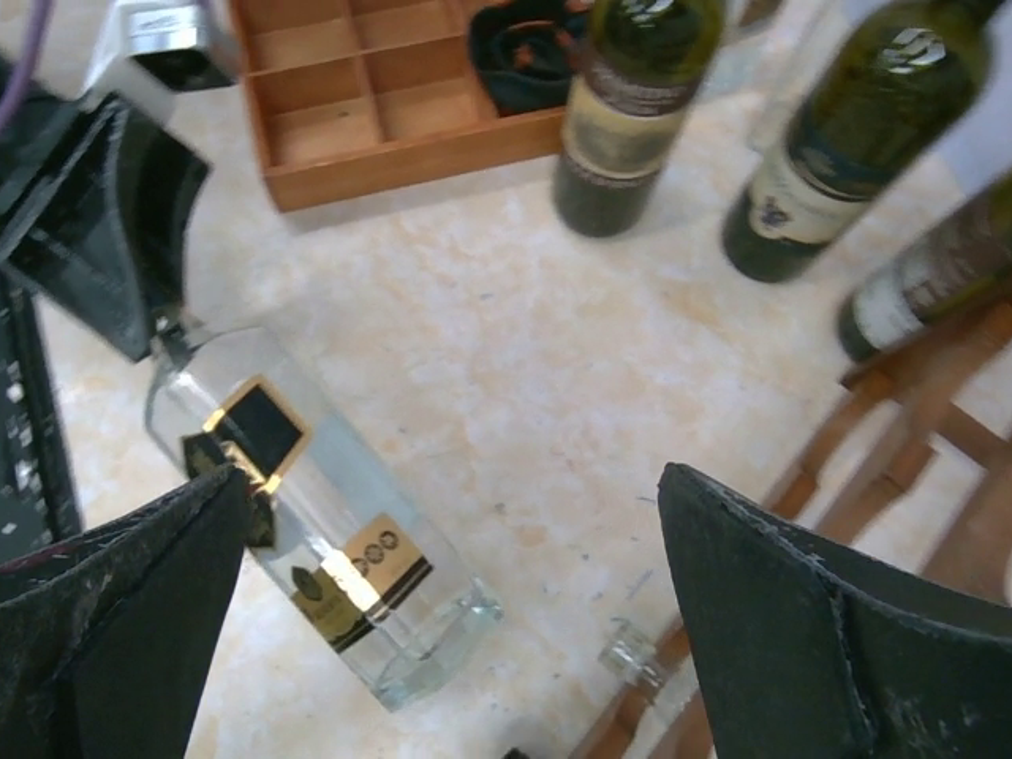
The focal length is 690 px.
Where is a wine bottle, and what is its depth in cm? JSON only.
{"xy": [652, 40], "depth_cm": 34.0}
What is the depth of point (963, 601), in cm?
8.0
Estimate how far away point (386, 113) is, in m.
0.548
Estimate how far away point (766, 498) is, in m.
0.458
